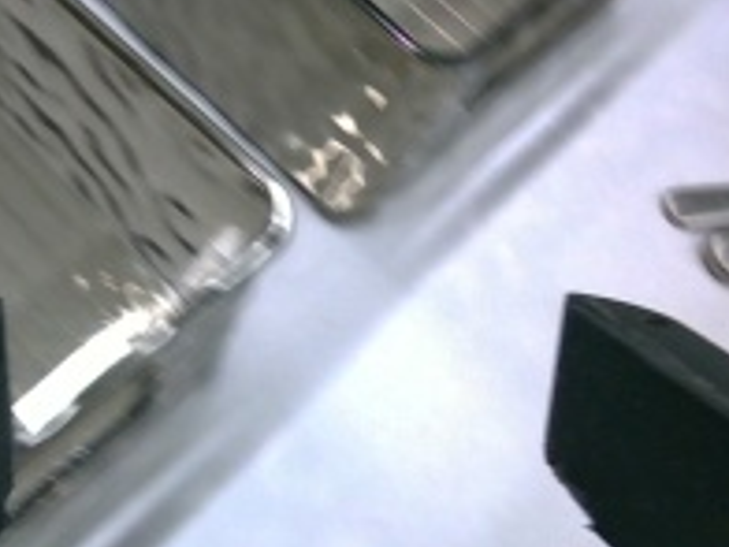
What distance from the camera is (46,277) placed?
206 millimetres

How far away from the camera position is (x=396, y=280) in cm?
23.8

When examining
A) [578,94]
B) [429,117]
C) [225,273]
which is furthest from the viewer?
[578,94]

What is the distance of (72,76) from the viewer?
173 millimetres

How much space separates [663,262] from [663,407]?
0.627 feet

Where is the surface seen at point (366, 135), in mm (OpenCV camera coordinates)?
(0, -34, 203)

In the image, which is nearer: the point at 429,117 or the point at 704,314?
the point at 429,117

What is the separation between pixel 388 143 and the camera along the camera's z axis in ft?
0.656

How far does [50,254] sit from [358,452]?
9.8cm

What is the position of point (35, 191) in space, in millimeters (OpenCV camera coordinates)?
(-92, -23, 215)

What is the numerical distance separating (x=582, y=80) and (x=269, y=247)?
17.8 centimetres

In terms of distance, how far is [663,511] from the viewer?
8.7cm

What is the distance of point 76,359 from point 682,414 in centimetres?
15.5

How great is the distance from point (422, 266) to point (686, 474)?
0.161 m

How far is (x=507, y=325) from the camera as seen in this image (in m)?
0.242

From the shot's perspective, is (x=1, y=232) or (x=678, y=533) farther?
(x=1, y=232)

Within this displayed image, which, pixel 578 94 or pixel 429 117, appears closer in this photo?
pixel 429 117

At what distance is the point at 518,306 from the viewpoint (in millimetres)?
246

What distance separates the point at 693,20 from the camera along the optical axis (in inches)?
12.48

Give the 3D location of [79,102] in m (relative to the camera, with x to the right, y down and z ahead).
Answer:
(-0.066, -0.040, 0.181)

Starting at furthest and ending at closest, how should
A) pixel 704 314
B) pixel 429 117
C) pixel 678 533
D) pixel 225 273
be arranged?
pixel 704 314 → pixel 429 117 → pixel 225 273 → pixel 678 533

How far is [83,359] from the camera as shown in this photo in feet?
0.654

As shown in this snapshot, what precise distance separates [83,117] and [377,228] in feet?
0.311
